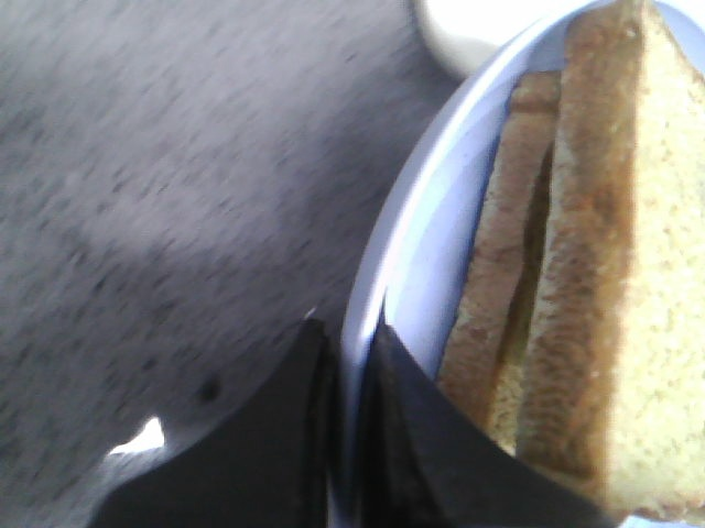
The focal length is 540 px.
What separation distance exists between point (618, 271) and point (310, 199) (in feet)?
0.361

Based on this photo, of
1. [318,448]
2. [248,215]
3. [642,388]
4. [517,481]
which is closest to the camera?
[517,481]

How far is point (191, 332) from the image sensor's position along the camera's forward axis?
0.169m

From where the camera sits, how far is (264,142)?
190 mm

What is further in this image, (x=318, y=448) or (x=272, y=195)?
(x=272, y=195)

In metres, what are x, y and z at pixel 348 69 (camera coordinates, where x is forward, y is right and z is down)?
(0.212, -0.002, -0.066)

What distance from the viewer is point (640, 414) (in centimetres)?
11.6

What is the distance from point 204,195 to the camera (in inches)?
6.91

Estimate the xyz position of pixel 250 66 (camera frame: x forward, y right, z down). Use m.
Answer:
(0.189, -0.036, -0.060)

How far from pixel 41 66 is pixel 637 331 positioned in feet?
0.557

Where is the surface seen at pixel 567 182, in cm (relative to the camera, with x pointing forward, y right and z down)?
(13.4, 5.3, -1.4)

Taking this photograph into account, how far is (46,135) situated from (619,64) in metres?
0.154

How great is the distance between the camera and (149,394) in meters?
0.162

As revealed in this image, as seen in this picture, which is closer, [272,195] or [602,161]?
[602,161]

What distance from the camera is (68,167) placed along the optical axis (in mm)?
156

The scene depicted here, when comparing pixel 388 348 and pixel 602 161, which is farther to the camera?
pixel 602 161

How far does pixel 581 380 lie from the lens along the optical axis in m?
0.117

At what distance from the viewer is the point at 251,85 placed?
18.9 cm

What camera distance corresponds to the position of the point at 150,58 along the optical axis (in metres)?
0.171

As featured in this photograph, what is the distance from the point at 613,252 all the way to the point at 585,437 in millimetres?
40

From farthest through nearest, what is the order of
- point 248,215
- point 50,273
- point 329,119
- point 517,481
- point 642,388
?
1. point 329,119
2. point 248,215
3. point 50,273
4. point 642,388
5. point 517,481

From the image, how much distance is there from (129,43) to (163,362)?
0.099 m

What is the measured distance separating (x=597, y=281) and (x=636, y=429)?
32mm
